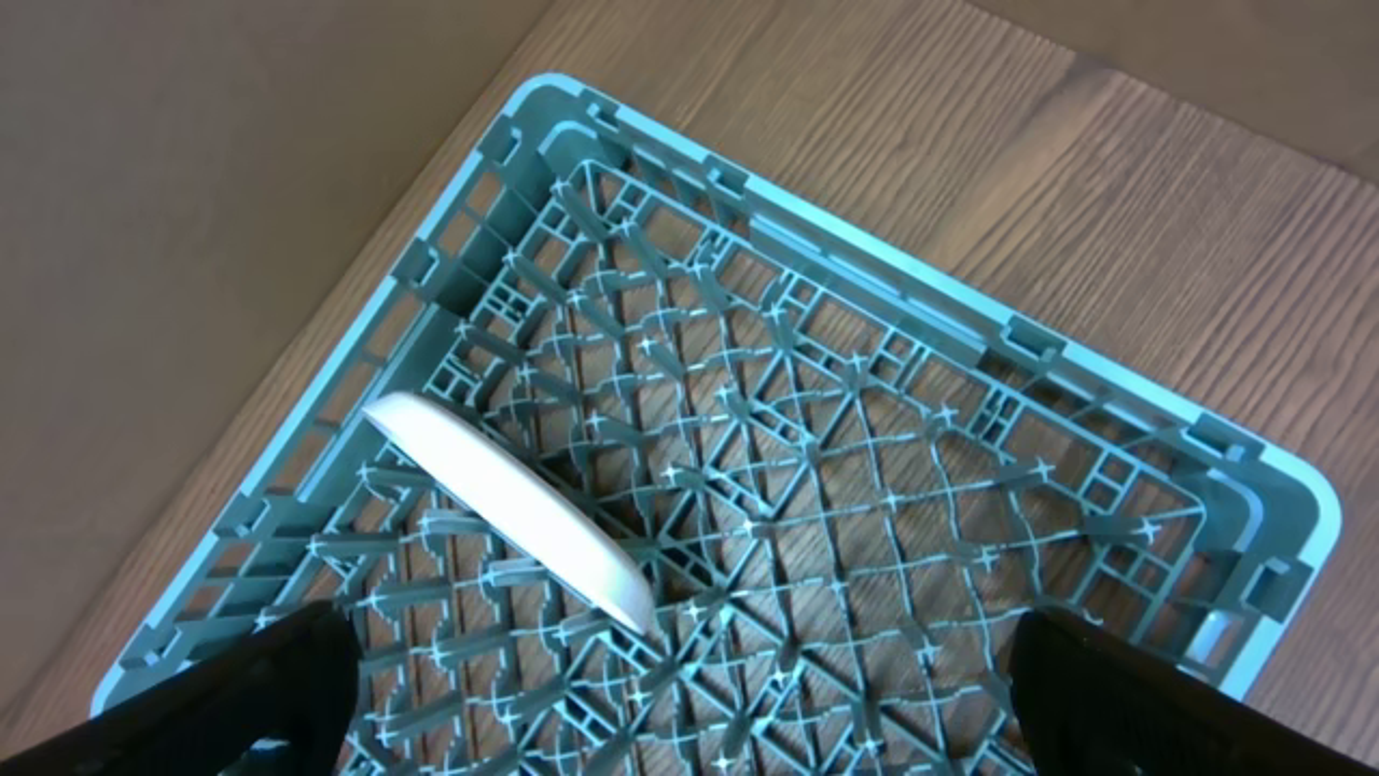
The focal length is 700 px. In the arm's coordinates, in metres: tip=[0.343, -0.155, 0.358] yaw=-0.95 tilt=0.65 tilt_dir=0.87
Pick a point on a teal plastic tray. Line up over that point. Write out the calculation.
Teal plastic tray: pixel (873, 470)
Spot straight below the gripper: (792, 552)
Offset right in the picture ≈ 0.052 m
Offset up in the picture ≈ 0.050 m
Picture right, in the arm's axes = (cos(yaw), sin(yaw)) = (cos(-0.95), sin(-0.95)) = (0.582, -0.813)
Picture up, in the arm's axes = (-sin(yaw), cos(yaw)) = (0.813, 0.582)
Move = offset right · picture right + offset up · picture up = 0.052 · (0.582, -0.813) + 0.050 · (0.813, 0.582) = (0.071, -0.013) m
New position = tip + move = (0.343, -0.155) + (0.071, -0.013) = (0.414, -0.168) m
Distance to move = √(0.071² + (-0.013)²) = 0.072 m
Lined up before moving (within 0.02 m)? 0.072 ≥ 0.02, so no
